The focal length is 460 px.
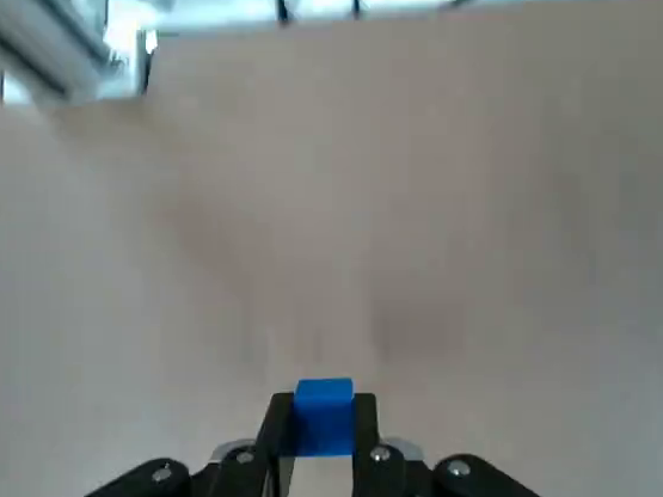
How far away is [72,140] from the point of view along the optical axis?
0.784 ft

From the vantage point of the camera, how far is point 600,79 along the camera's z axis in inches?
8.77

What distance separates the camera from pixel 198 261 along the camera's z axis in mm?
221

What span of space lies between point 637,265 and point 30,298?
0.282 meters

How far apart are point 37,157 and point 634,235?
29.2 cm

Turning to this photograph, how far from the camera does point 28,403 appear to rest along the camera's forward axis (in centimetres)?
21.3

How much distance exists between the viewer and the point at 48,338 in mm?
218

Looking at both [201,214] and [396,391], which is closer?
[396,391]

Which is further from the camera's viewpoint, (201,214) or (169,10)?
(169,10)

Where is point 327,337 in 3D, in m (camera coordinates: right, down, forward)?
(-0.001, 0.040, 0.208)

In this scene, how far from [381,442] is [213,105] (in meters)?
0.186

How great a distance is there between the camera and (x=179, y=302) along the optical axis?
8.55 inches

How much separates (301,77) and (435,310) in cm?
13.4

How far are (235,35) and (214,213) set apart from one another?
9.7 centimetres

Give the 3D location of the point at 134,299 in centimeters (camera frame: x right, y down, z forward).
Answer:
(-9.2, 2.4, 21.9)

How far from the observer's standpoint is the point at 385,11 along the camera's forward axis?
0.791 ft

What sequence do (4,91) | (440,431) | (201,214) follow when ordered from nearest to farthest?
1. (440,431)
2. (201,214)
3. (4,91)

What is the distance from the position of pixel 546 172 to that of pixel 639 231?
0.162 feet

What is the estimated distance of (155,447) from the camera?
0.678 ft

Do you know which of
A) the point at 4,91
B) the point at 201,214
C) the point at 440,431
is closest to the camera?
the point at 440,431

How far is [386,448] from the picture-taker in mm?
109

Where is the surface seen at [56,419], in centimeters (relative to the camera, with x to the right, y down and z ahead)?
(-12.3, 7.7, 21.1)

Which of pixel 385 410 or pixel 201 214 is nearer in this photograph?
pixel 385 410
